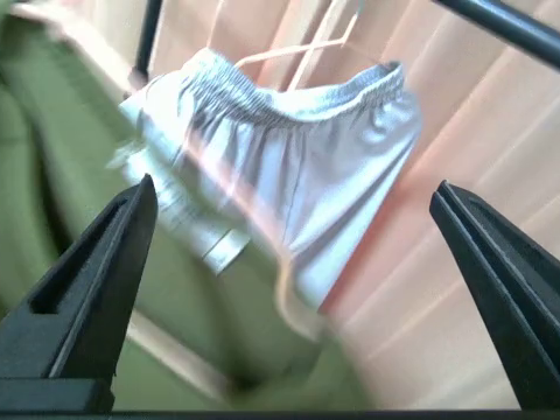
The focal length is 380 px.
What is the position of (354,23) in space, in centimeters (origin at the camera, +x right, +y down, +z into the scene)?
(10.9, -27.6, 56.3)

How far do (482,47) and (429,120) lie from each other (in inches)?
4.67

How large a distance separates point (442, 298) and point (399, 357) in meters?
0.212

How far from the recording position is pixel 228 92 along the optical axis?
39.6 cm

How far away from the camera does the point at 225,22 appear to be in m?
0.658

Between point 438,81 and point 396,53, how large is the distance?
73 millimetres

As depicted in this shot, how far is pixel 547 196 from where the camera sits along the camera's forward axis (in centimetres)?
54.6

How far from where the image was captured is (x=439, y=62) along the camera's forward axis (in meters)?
0.533

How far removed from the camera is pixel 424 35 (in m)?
0.526

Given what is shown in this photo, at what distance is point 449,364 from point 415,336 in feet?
0.280

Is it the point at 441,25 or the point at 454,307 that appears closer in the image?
the point at 441,25

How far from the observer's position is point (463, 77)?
529 mm

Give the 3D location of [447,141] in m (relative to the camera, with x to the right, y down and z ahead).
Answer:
(0.255, -0.104, 0.585)

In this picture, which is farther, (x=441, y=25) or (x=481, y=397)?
(x=481, y=397)

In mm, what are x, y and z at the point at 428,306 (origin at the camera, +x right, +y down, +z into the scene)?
(289, 187, 745)

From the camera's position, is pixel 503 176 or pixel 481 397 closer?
pixel 503 176

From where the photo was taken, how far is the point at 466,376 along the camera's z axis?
2.544 ft

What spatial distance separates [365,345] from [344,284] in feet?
0.566

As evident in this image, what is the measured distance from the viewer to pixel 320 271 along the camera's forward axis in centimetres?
61.1

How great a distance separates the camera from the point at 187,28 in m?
0.718

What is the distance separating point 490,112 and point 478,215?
1.607 ft
